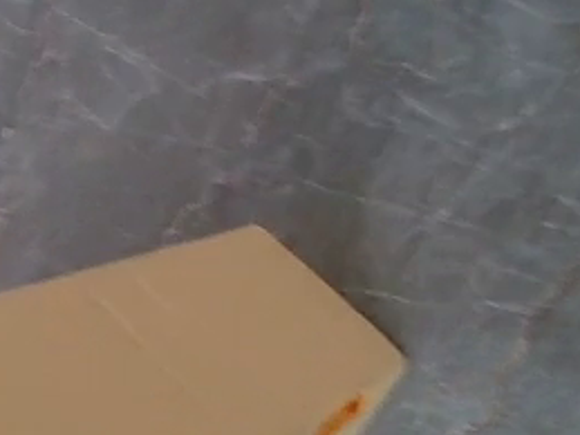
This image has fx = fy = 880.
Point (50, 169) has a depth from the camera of 19.9 cm.
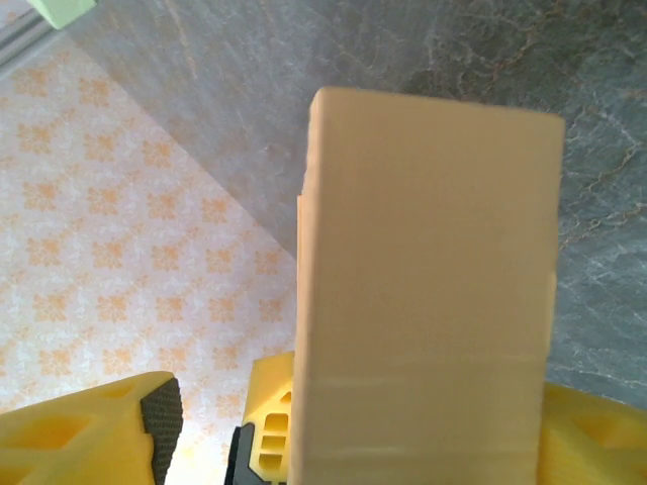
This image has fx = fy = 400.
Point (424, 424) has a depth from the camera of 6.3 cm.
